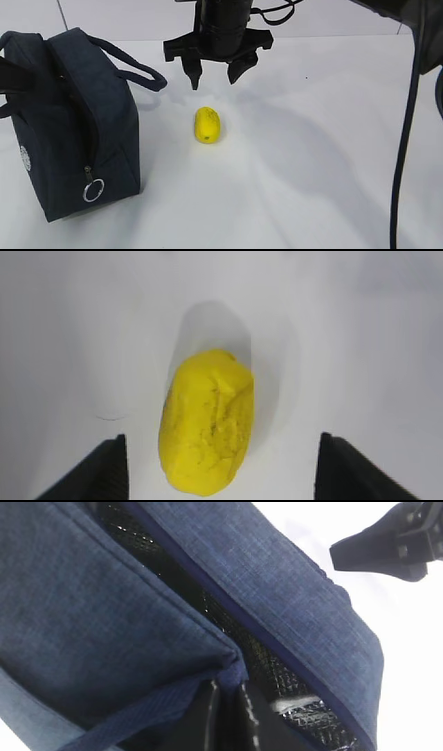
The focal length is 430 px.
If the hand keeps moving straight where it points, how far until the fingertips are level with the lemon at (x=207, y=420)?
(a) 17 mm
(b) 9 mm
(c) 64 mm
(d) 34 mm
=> (c) 64 mm
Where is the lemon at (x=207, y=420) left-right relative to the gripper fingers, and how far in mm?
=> Left 5 mm
